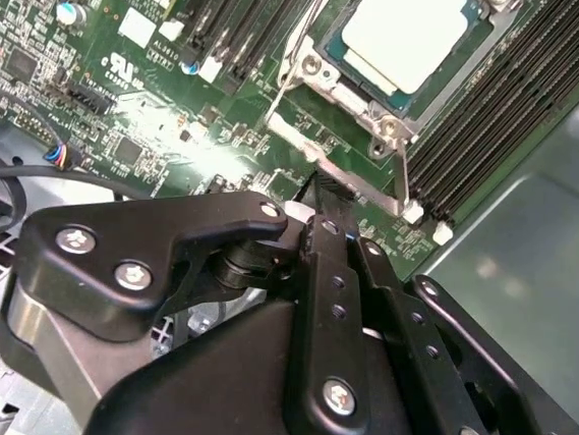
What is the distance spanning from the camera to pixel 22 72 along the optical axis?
0.19m

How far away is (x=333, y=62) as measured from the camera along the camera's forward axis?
182mm

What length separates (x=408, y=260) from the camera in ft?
0.75

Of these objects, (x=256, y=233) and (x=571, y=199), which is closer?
(x=256, y=233)

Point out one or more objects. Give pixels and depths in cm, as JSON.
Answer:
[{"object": "seated cpu", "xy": [409, 29], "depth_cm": 17.2}]

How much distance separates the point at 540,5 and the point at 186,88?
16.3 centimetres

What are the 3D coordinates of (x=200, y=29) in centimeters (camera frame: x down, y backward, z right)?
(-8.2, -17.6, -3.8)

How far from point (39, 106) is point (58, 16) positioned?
46 millimetres

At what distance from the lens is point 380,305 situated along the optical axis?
104 mm

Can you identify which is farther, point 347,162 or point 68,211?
point 347,162

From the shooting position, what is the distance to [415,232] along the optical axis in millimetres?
220

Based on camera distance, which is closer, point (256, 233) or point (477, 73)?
point (256, 233)

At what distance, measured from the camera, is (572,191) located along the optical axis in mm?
168

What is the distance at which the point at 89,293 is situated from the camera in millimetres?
66

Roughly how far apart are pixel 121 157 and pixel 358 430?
0.18 meters

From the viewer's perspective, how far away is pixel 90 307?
0.220ft

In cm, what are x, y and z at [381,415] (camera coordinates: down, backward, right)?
(3.7, -7.4, 1.7)

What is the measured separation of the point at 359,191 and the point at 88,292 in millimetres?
150
